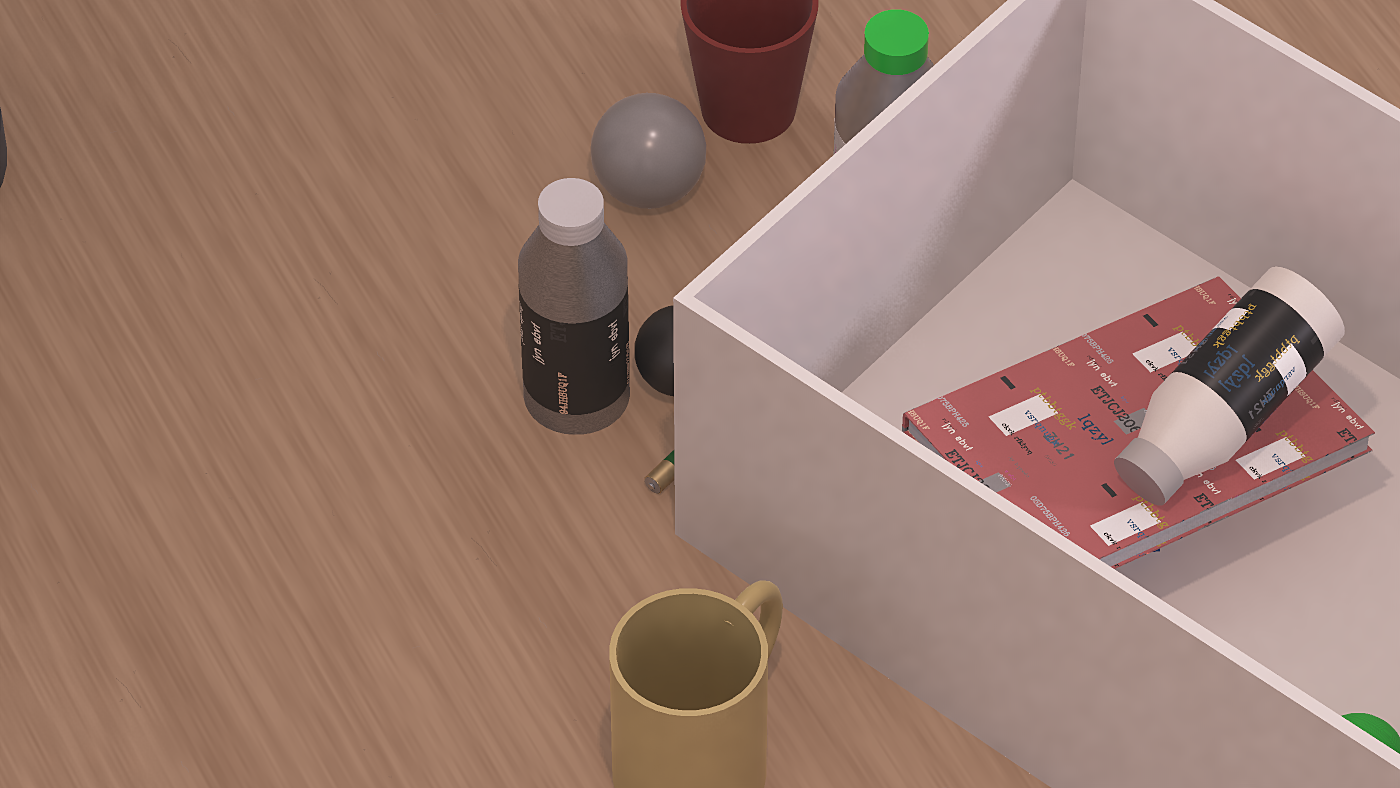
What's the range from the camera to the mug near x=693, y=689 in m? Number only.
=> 2.33
what depth is the spot at x=1113, y=310 at
I need it in m. Number only.
=> 2.49
Range to the bottle near x=574, y=313 in m? Number only.
=> 2.38
Camera distance of the book near x=1099, y=406 in m? Number only.
=> 2.38
Q: distance between the spot at x=1010, y=120 and the bottle near x=574, y=313 in m? Number only.
=> 0.24
Depth of the cup near x=749, y=63 from the viewer in m? Number only.
=> 2.51
Range to the spot at x=1334, y=665 in m? Number only.
=> 2.36
